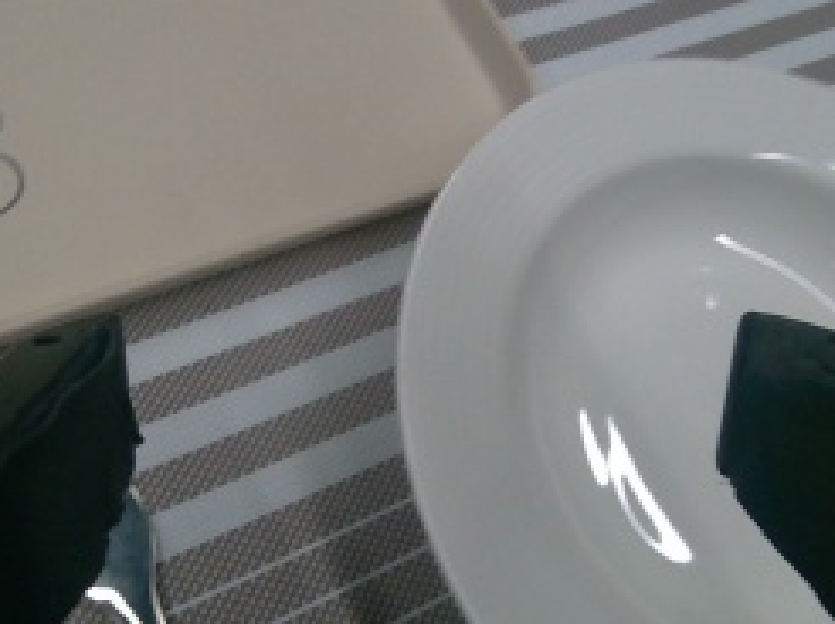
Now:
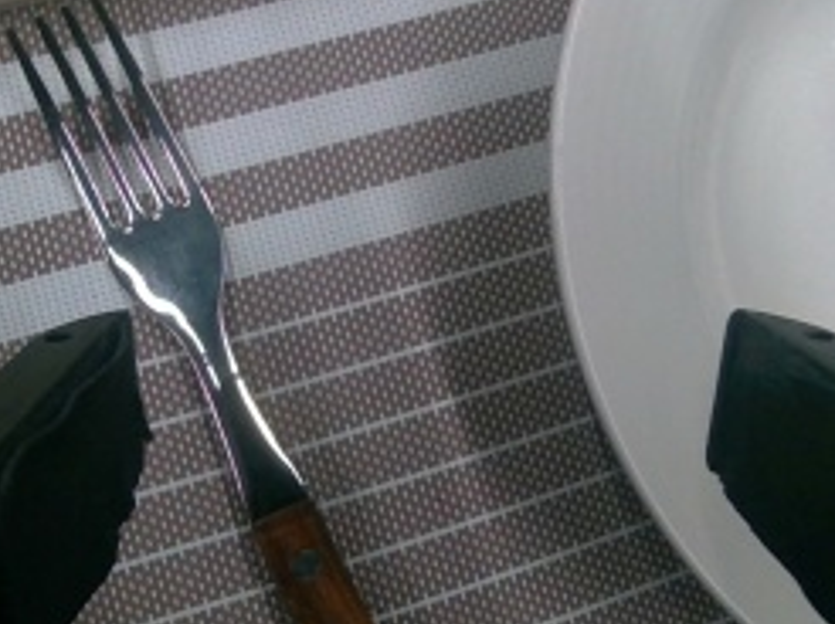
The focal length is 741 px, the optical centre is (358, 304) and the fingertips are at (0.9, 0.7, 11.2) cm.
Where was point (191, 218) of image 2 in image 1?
[123, 513]
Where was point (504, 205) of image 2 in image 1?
[382, 461]
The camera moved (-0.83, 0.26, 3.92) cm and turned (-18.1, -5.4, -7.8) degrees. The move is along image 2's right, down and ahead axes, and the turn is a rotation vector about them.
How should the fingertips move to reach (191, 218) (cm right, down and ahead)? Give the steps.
Same point in image 1: (123, 513)
Lens distortion: small, but the point shifts too little to triangulate reliably
Estimated depth ≈ 15.5 cm
Right of the camera = (x − centre x) × depth ÷ focal length = (191 − 358) × 15.5 ÷ 741 = -3.5 cm
Down from the camera = (y − centre y) × depth ÷ focal length = (218 − 304) × 15.5 ÷ 741 = -1.8 cm
From the fingertips = (right, down, depth) − fingertips = (-3.5, -1.8, 15.5) − (0.9, 0.7, 11.2) = (-4.4, -2.5, 4.3) cm
Would closing now pinch that exact spot? no
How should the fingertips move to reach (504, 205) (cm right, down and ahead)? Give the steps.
Same point in image 1: (382, 461)
Lens distortion: small
With the camera's turn undone = (382, 461) rotated by (18.1, 5.4, 7.8) degrees = (446, 232)
Parallax in x = 446 − 504 = -58 px
Pixels from centre = 446 − 358 = 88 px
Depth = (focal length × move right − pixels from centre × move ahead) ÷ parallax = (741 × (-0.83) − 88 × 3.92) ÷ (-58) = (-615.03 − 344.96) ÷ (-58) = -959.99 ÷ (-58) = 16.6 cm
Right of the camera = (x − centre x) × depth ÷ focal length = (504 − 358) × 16.6 ÷ 741 = 3.3 cm
Down from the camera = (y − centre y) × depth ÷ focal length = (205 − 304) × 16.6 ÷ 741 = -2.2 cm
From the fingertips = (right, down, depth) − fingertips = (3.3, -2.2, 16.6) − (0.9, 0.7, 11.2) = (2.4, -2.9, 5.4) cm
Would closing now pinch that exact spot? no
